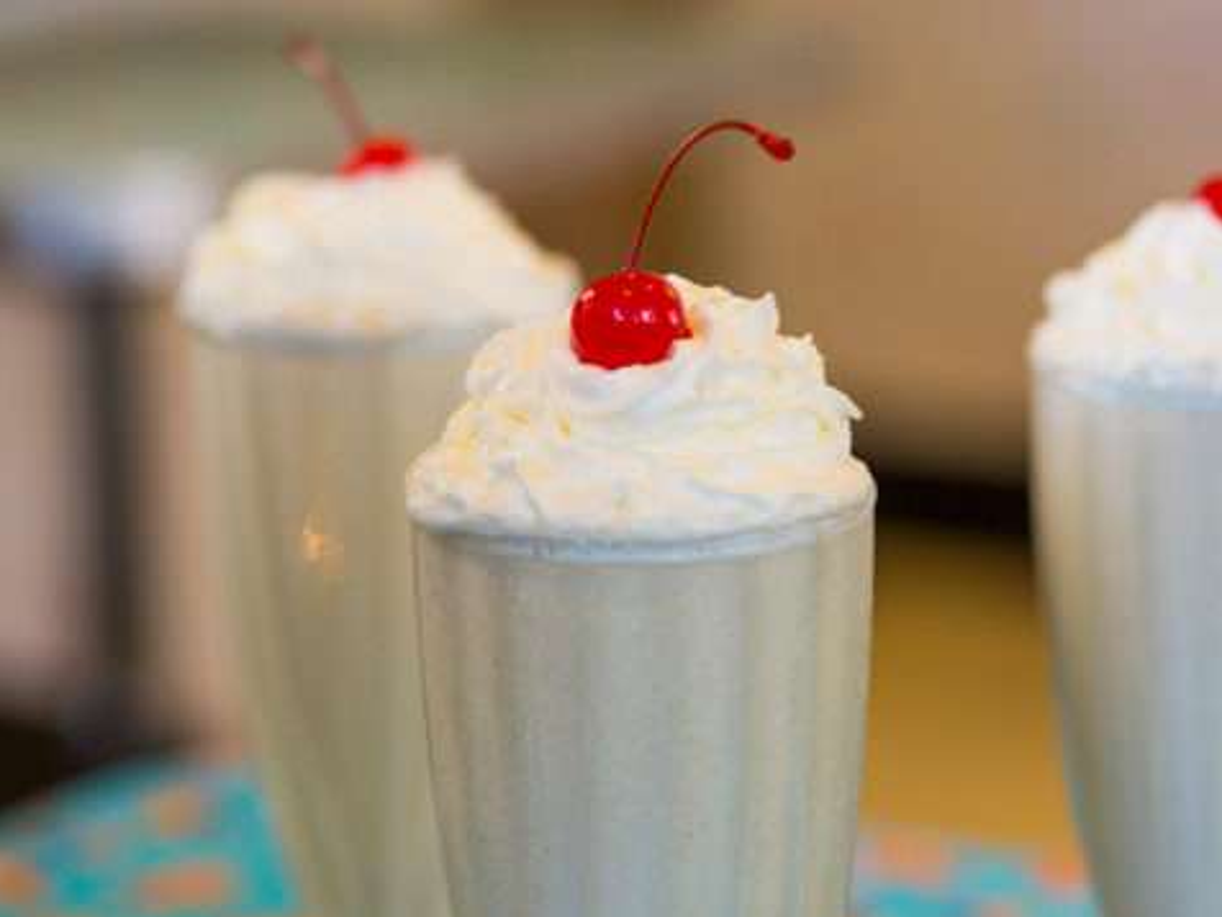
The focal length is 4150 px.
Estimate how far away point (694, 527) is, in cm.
72.9
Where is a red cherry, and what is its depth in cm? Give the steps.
Location: (648, 296)
Opposite edges: (596, 363), (745, 122)
Size in pixels = √((745 − 596)² + (363 − 122)²) = 283 px
Physical size ≈ 5.2 cm
Depth = focal length × physical size ÷ size in pixels = 4150 × 5.2 ÷ 283 = 76.3 cm
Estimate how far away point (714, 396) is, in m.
0.758
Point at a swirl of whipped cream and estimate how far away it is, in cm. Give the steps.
Location: (645, 435)
Opposite edges: (414, 466), (856, 414)
Size in pixels = √((856 − 414)² + (466 − 414)²) = 445 px
Physical size ≈ 8.1 cm
Depth = focal length × physical size ÷ size in pixels = 4150 × 8.1 ÷ 445 = 75.5 cm
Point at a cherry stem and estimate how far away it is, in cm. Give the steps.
Location: (691, 139)
Opposite edges: (625, 263), (758, 127)
Size in pixels = √((758 − 625)² + (263 − 127)²) = 190 px
Physical size ≈ 3.6 cm
Depth = focal length × physical size ÷ size in pixels = 4150 × 3.6 ÷ 190 = 78.6 cm
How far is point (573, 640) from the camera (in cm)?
73.4
